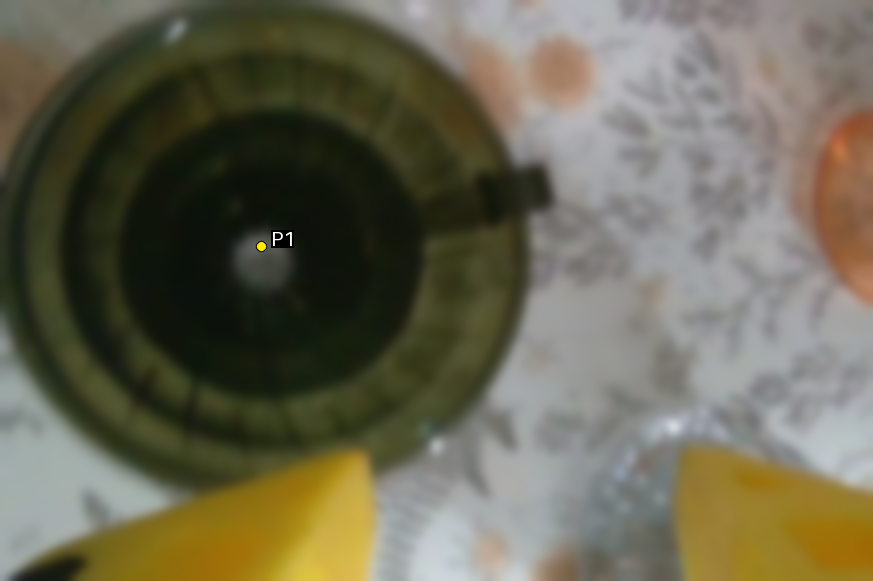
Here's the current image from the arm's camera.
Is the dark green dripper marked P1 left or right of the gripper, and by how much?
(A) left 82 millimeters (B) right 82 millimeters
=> (A)
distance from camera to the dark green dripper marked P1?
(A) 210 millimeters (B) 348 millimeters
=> (A)
